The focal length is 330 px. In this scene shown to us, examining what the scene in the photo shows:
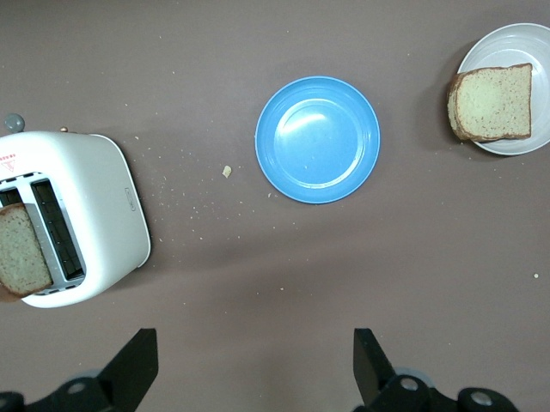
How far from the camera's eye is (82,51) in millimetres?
525

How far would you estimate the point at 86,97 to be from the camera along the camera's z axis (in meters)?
0.536

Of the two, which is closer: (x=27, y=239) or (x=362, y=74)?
(x=27, y=239)

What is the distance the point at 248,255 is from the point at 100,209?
245 millimetres

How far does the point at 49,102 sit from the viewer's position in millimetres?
537

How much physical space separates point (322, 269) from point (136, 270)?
1.071 feet

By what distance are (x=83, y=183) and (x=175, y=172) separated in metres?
0.162

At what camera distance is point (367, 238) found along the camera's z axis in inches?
22.63

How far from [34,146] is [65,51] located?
0.746 ft

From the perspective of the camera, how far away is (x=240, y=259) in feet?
1.901

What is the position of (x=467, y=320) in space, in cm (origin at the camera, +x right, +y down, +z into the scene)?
(34.3, 20.2, 59.9)

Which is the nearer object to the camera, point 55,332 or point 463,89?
point 463,89

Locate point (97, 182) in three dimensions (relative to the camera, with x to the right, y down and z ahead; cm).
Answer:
(-24.0, -3.6, 44.0)

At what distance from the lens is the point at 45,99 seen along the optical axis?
53.6cm

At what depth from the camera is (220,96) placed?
0.537m

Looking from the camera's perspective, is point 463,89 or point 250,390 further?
point 250,390

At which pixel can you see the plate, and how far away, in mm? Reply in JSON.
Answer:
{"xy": [533, 42], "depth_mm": 521}

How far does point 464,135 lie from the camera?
1.662ft
